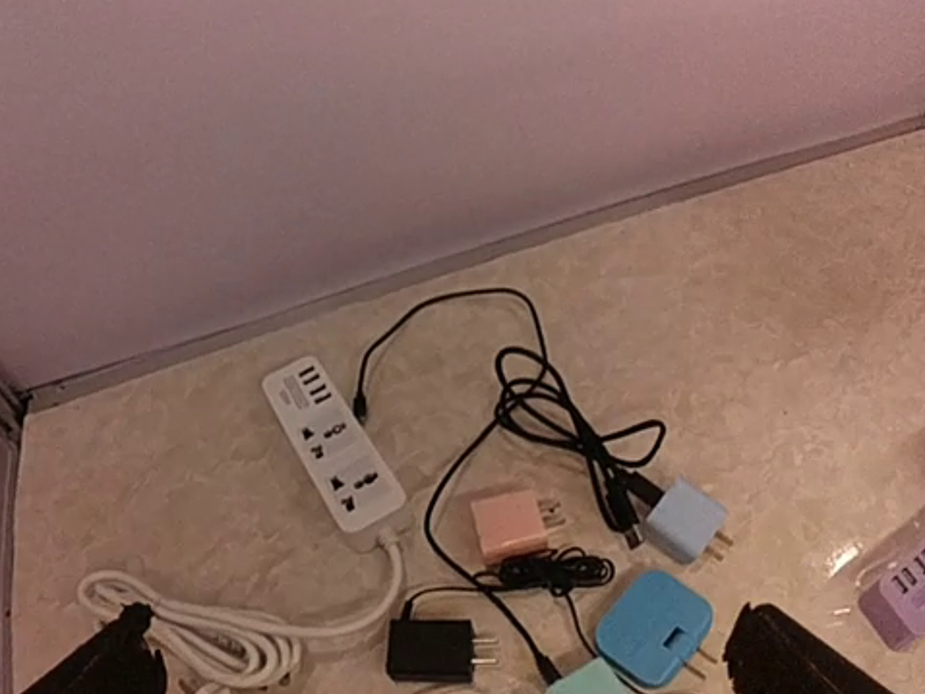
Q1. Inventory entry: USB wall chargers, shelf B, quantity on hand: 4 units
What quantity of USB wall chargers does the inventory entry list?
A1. 4 units

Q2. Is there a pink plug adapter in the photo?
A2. Yes, there is.

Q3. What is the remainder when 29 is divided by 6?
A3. The remainder is 5, because 6 times 4 is 24 and 29 minus 24 is 5.

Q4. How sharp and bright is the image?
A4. Somewhat soft and dim

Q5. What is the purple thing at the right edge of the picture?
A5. A block with USB ports

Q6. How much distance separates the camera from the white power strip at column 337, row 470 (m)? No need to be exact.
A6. approx. 0.45 meters

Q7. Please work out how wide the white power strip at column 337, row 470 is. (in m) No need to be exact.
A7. approx. 0.05 meters

